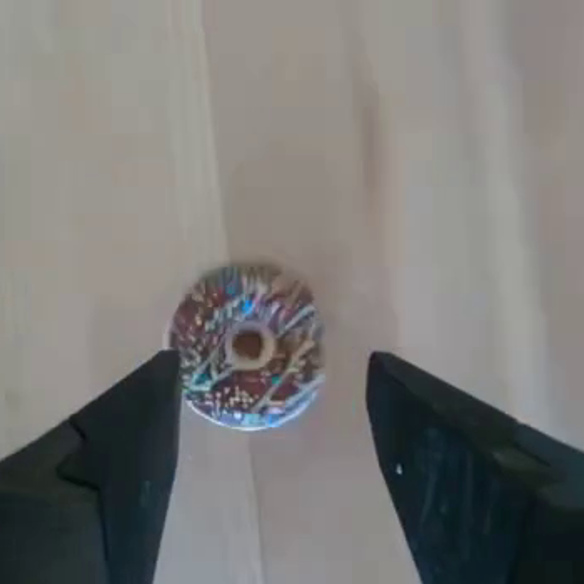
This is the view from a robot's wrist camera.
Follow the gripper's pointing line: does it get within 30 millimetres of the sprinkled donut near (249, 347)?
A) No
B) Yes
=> B) Yes
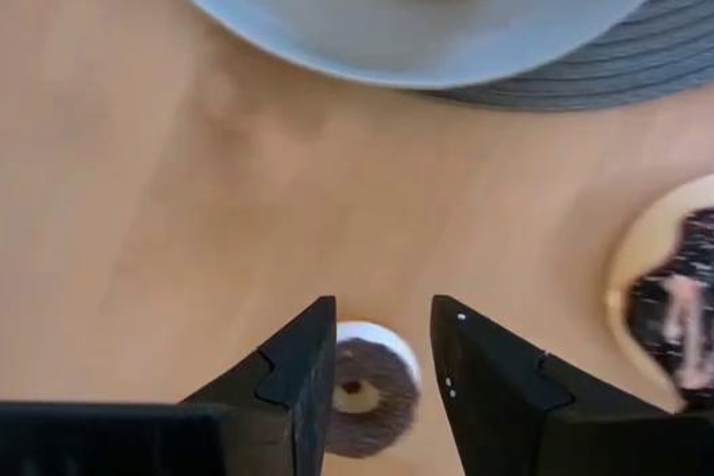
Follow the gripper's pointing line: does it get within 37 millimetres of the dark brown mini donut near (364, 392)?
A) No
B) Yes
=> A) No
